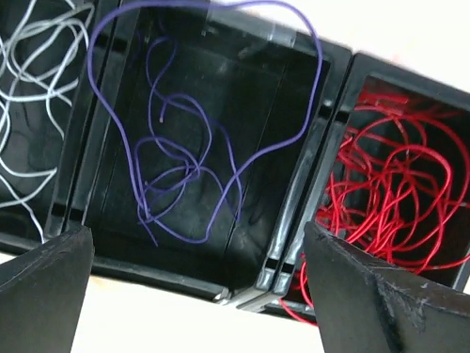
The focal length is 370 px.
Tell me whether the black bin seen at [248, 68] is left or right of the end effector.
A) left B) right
B) right

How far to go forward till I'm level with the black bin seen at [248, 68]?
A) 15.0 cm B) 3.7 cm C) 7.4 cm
A) 15.0 cm

